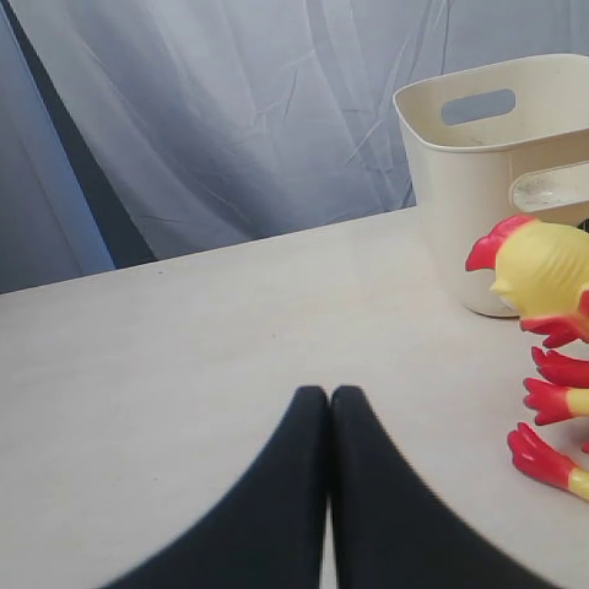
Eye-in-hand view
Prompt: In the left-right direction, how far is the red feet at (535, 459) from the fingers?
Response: 11.0 centimeters to the right

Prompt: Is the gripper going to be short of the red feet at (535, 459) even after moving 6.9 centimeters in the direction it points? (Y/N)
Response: Y

